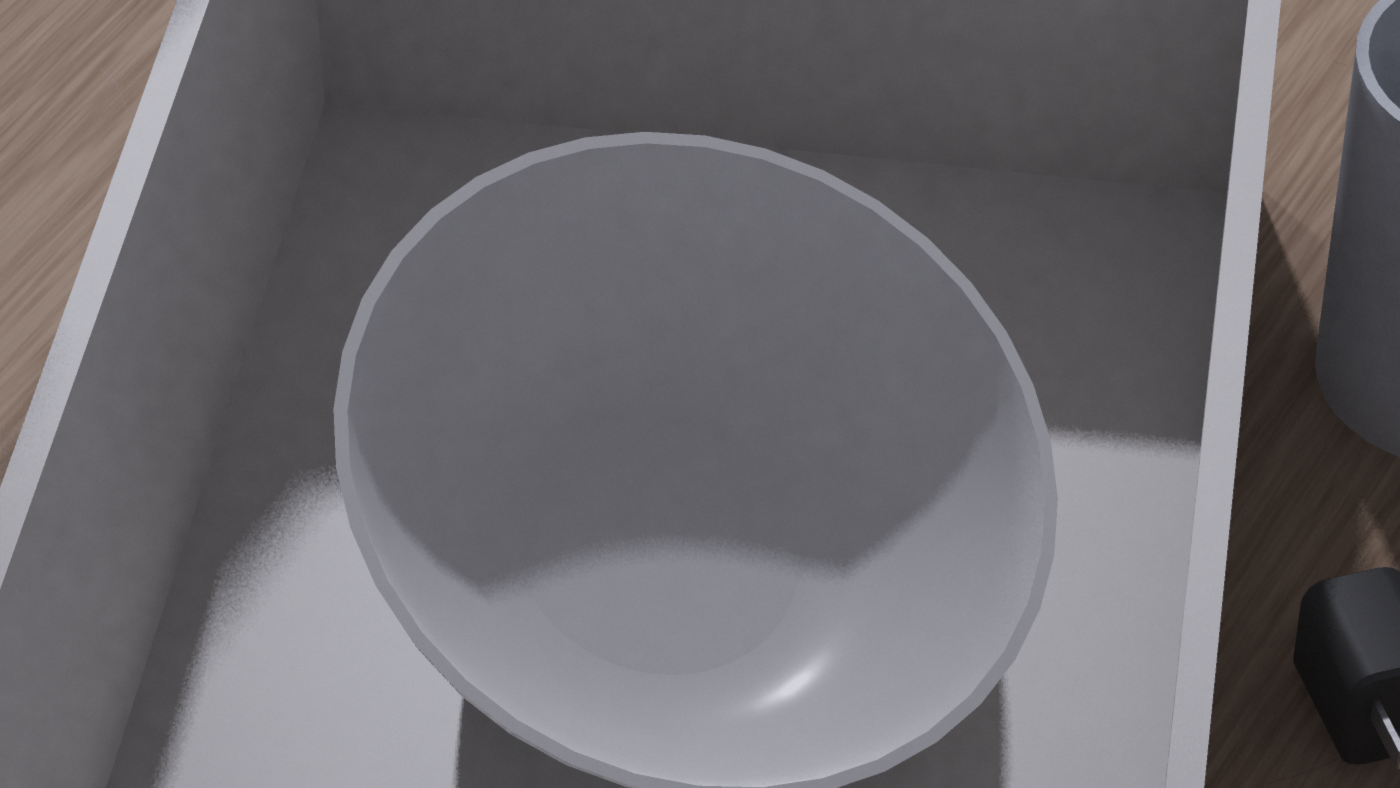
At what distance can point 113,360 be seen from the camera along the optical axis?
101.8 cm

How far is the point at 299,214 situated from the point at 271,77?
0.052 m

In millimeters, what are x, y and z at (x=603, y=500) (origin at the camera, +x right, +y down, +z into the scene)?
(-22, 24, 1010)

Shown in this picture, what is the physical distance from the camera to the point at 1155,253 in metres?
1.181

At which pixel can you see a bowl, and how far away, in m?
(695,465), 1.020 m

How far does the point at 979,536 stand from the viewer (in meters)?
1.002

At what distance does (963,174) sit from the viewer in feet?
3.946

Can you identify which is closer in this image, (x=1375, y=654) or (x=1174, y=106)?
(x=1375, y=654)

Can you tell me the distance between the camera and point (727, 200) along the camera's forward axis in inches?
40.10

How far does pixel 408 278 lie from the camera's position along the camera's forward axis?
98.3cm

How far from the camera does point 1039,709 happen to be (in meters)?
1.070

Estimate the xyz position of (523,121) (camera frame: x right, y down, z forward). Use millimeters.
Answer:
(-48, -74, 1218)

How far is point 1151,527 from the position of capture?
43.78 inches

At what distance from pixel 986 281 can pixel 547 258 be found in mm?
194

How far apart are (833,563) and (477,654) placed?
92 millimetres

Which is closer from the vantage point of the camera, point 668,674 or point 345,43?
point 668,674

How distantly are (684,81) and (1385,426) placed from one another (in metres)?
0.210

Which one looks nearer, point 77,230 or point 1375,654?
point 1375,654
